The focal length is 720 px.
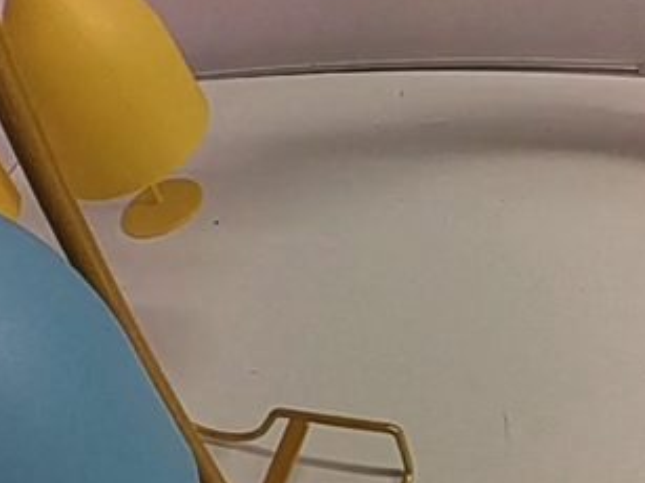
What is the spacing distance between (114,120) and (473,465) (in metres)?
0.252

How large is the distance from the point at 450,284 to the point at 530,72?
0.904 feet

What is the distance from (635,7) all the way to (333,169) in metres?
0.332

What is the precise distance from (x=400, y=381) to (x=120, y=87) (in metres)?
0.235

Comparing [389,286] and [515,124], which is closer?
[389,286]

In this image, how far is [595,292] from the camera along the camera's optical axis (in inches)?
16.98

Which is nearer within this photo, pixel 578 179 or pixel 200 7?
pixel 578 179

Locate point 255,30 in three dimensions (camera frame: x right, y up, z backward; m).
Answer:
(-0.077, 0.231, -0.764)

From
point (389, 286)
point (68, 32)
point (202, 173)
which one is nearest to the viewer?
point (68, 32)

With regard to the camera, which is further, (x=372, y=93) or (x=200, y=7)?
(x=200, y=7)

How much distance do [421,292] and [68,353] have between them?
331mm

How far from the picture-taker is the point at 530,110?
0.593 metres

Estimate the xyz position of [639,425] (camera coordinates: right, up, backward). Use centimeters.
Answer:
(17.3, -9.9, -35.5)

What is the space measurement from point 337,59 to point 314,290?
356mm

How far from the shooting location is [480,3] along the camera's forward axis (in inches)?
26.32

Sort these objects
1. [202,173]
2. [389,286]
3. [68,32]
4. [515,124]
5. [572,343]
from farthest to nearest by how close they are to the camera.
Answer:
1. [202,173]
2. [515,124]
3. [389,286]
4. [572,343]
5. [68,32]

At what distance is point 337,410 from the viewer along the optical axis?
41.4cm

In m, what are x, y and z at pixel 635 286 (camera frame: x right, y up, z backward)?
(0.199, -0.027, -0.427)

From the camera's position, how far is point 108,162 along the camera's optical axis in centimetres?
30.6

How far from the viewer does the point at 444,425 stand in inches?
15.29

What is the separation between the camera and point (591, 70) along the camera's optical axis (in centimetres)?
65.6

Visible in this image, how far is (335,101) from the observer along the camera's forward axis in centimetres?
66.9

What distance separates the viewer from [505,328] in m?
0.428
